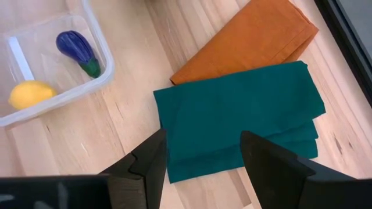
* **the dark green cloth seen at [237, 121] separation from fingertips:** 17.4 cm
